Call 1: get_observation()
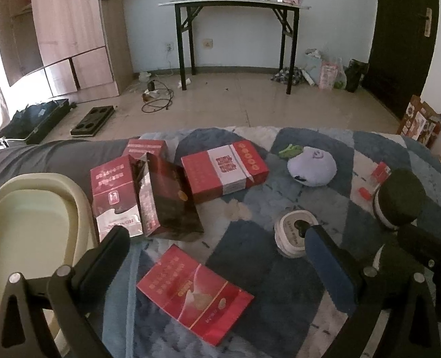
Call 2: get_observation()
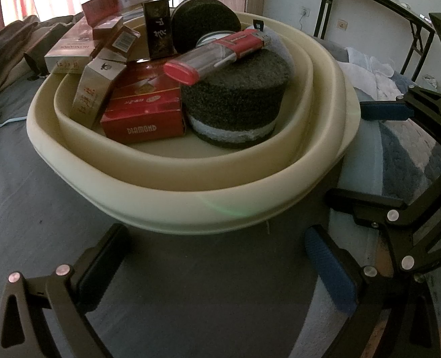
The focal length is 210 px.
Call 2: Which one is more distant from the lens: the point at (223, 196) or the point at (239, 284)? Farther: the point at (239, 284)
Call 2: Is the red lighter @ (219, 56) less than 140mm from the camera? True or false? true
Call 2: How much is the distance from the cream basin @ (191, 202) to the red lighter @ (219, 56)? Just about 82mm.
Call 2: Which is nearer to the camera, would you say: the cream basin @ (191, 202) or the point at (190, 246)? Should be the cream basin @ (191, 202).
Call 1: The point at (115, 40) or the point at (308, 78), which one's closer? The point at (115, 40).
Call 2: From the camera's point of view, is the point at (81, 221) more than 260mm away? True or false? false
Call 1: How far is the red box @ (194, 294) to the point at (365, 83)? 2077mm or so.
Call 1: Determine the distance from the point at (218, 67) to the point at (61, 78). Around 1260mm, point to point.
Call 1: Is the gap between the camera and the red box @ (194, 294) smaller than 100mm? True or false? false
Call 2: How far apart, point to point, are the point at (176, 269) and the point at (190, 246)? About 17mm.
